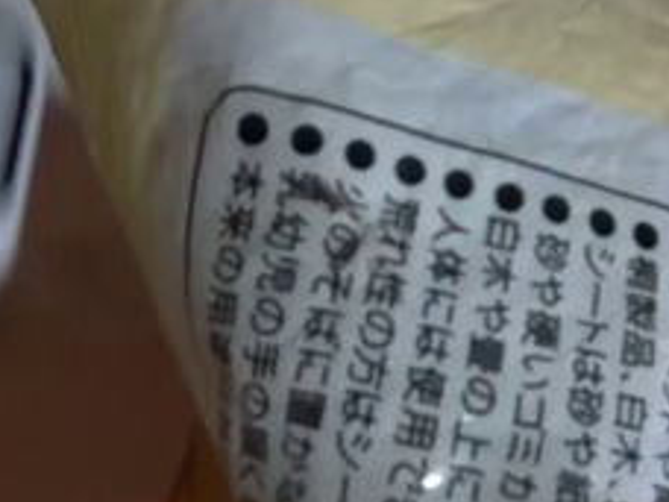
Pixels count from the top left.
> Give me the direct distance from the point at (60, 303) to the point at (80, 248). Give it in millimeters.
36 millimetres.
> Could you estimate how far the point at (80, 248) is from the camera in millimeters?
534 millimetres.
> The point at (98, 212) is how far from the camera in millimeters?
548 millimetres.
> How far away does the point at (60, 303) sit from the point where this was shot in millimeters?
514 millimetres.
